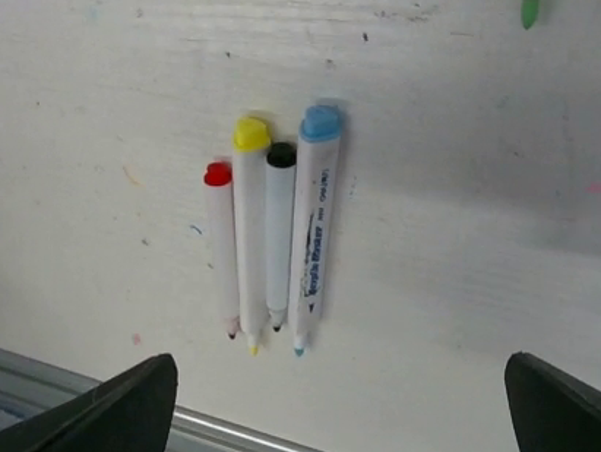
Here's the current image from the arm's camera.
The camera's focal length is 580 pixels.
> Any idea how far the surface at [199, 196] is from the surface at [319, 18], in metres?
around 0.087 metres
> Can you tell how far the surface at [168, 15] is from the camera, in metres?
around 0.185 metres
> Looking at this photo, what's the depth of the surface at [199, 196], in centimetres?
around 22.4 centimetres
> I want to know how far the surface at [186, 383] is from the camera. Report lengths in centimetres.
around 30.4 centimetres
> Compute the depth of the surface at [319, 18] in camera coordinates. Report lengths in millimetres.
around 165 millimetres
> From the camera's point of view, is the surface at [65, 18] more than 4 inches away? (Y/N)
Y
